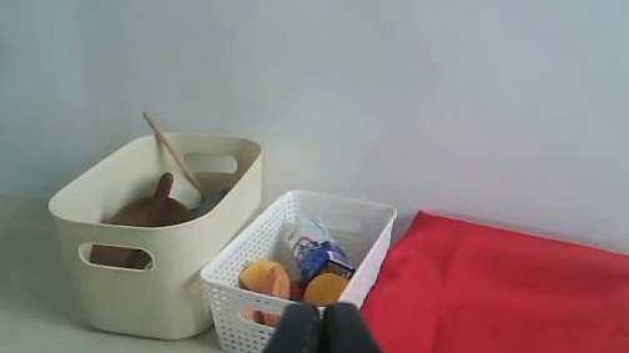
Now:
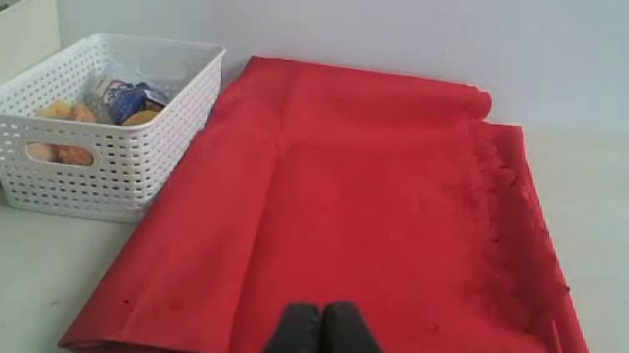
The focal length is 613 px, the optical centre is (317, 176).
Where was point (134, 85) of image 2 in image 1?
[319, 244]
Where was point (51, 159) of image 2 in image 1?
[257, 321]
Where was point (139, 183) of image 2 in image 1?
hidden
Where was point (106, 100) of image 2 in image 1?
[296, 254]
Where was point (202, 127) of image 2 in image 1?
[373, 284]
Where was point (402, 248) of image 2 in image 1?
out of view
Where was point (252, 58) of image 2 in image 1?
[419, 213]
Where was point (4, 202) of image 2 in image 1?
[217, 346]
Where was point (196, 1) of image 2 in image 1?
[373, 166]
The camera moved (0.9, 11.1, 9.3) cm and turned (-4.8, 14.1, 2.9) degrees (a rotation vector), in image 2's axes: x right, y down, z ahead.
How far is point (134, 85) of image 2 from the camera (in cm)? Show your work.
In image 1: (319, 244)
Lens distortion: small
With the camera's turn undone = (319, 244) rotated by (4.8, -14.1, -2.9) degrees = (168, 197)
Shift in y = 197 − 85 = 112 px
Pixels from centre = 197 − 176 = 21 px
Depth = (focal length × move down − pixels from centre × move ahead) / shift = (613 × 11.1 − 21 × 9.3) / 112 = (6804.3 − 195.3) / 112 = 6609 / 112 = 59.0 cm
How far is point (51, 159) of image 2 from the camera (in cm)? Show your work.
In image 1: (257, 321)
Lens distortion: small
With the camera's turn undone = (257, 321) rotated by (4.8, -14.1, -2.9) degrees = (107, 281)
Shift in y = 281 − 159 = 122 px
Pixels from centre = 281 − 176 = 105 px
Depth = (focal length × move down − pixels from centre × move ahead) / shift = (613 × 11.1 − 105 × 9.3) / 122 = (6804.3 − 976.5) / 122 = 5827.8 / 122 = 47.8 cm
